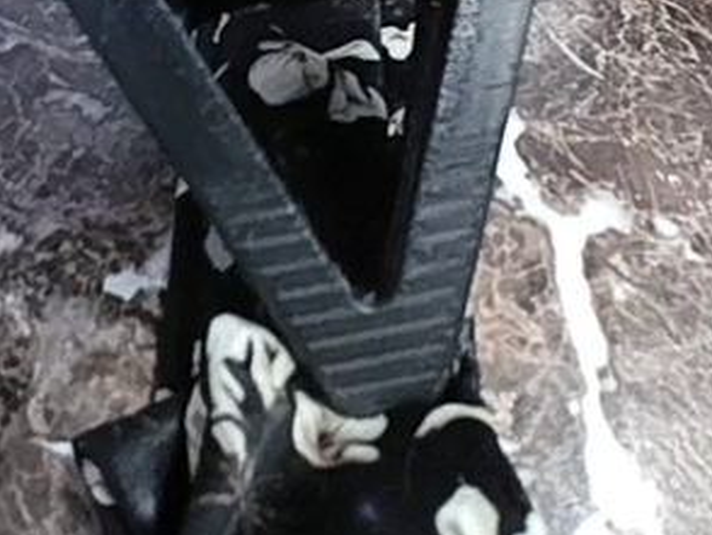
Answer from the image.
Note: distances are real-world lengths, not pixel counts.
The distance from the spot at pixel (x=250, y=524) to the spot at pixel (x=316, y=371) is 2 cm.
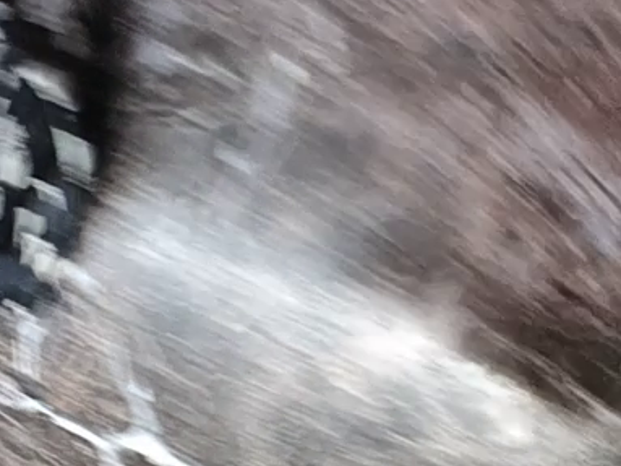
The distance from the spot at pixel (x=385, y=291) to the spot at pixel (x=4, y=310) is 16 cm.
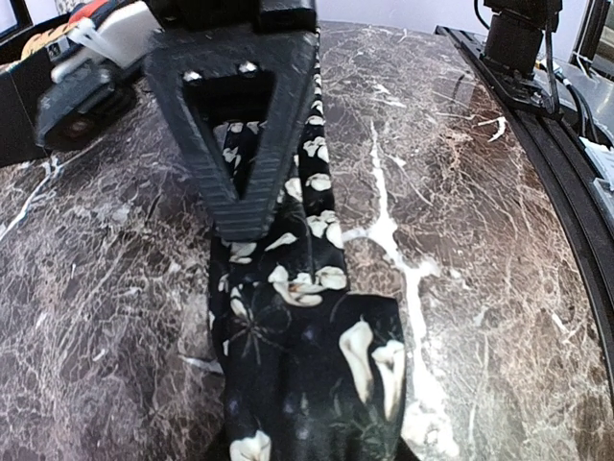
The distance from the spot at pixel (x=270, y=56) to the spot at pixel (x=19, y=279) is 16 cm.
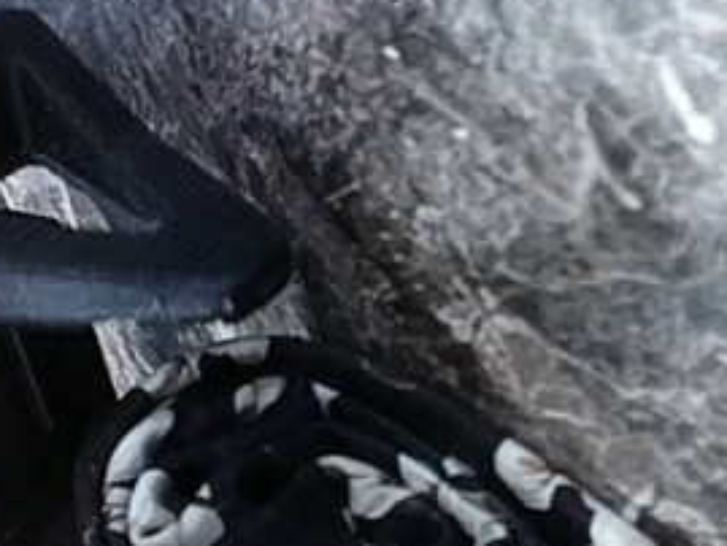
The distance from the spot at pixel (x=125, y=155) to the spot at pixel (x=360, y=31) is 5 cm.
